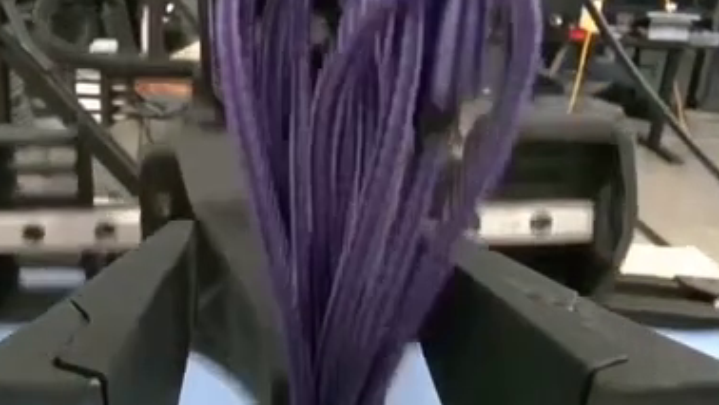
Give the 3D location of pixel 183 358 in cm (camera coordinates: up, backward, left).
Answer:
(-2.4, -9.3, 2.7)

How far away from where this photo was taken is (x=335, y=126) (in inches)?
3.15

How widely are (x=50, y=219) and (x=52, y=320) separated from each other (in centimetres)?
10.1

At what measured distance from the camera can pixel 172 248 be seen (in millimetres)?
90

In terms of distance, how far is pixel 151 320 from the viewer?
2.90 inches

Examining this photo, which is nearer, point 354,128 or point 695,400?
point 695,400

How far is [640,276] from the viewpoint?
66.3 cm

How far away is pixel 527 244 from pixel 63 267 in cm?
12.1

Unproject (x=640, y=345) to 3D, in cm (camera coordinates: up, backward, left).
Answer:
(-1.5, -7.2, -2.9)

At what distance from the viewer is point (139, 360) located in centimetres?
7.0

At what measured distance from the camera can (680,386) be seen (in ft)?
0.200

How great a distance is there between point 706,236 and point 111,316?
124.98 inches

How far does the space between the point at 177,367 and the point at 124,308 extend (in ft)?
0.076

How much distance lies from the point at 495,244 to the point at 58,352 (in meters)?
0.128

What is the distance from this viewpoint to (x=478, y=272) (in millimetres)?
89

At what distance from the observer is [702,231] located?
2.946 metres

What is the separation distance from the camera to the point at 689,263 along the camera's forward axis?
0.704m

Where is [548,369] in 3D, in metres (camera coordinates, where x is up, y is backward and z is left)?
(-0.018, -0.072, -0.020)
